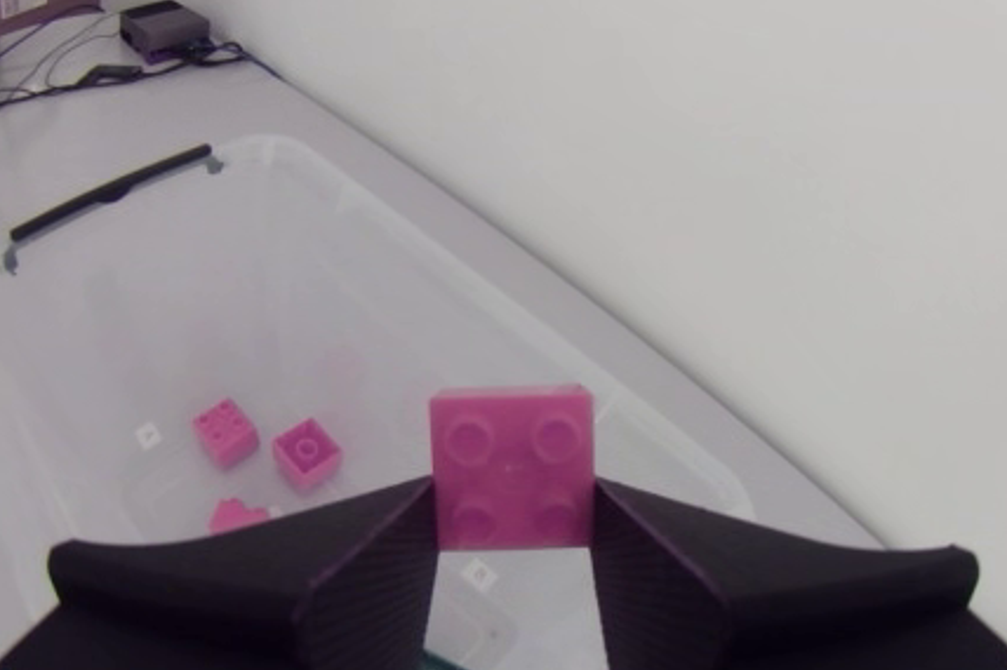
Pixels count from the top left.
**Question:** Determine whether the pink duplo brick at (511, 461) is narrower than 5.9 centimetres.
**Answer:** Yep.

